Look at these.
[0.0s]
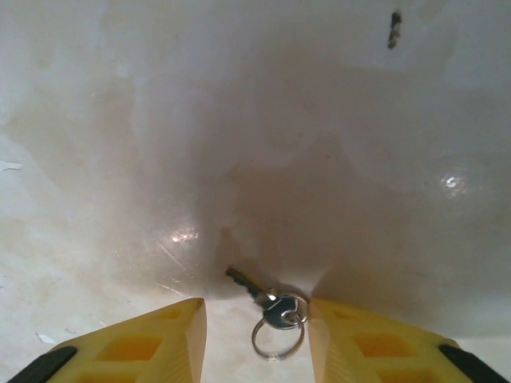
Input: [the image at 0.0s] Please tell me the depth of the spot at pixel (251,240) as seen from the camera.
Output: about 8.6 cm
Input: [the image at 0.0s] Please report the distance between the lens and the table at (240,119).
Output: about 7.2 cm
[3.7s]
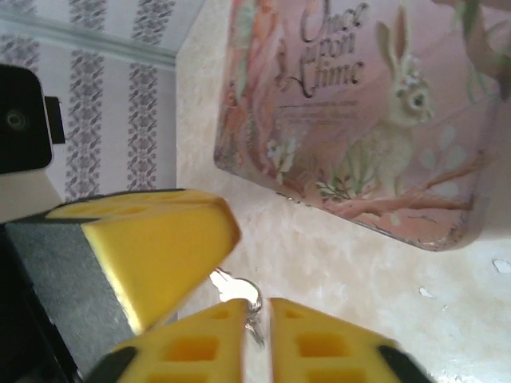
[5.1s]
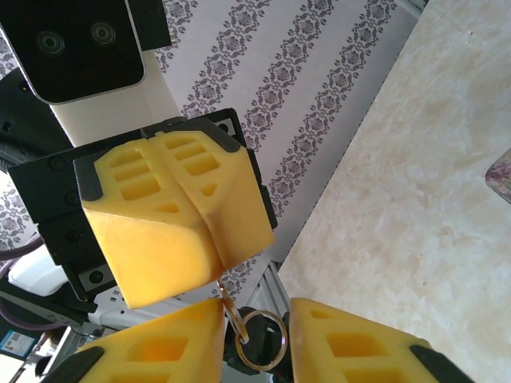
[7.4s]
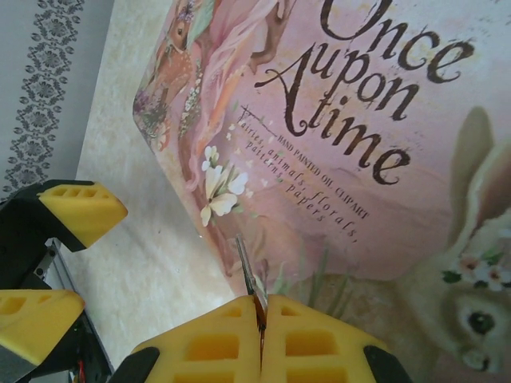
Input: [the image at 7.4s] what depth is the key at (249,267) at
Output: about 11.6 cm
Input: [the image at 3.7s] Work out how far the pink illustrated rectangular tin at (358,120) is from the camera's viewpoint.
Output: about 15.4 cm
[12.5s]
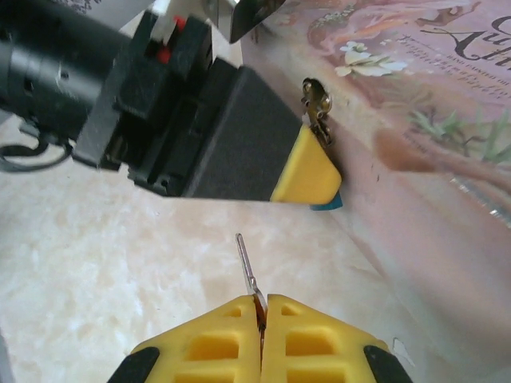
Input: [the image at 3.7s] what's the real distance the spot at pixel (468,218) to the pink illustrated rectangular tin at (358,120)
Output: about 6.8 cm
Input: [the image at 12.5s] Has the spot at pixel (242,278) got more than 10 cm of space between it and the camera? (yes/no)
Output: yes
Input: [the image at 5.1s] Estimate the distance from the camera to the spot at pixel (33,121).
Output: about 18.2 cm
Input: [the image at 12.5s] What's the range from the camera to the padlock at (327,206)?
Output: about 15.8 cm
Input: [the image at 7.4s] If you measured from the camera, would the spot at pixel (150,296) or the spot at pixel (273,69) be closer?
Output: the spot at pixel (273,69)
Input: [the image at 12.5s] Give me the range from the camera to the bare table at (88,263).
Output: about 29.8 cm
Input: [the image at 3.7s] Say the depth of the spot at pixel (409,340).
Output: about 21.8 cm
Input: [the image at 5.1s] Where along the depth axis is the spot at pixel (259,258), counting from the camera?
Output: about 82.9 cm
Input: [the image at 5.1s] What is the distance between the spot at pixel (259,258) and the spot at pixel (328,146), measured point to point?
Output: about 33.8 cm
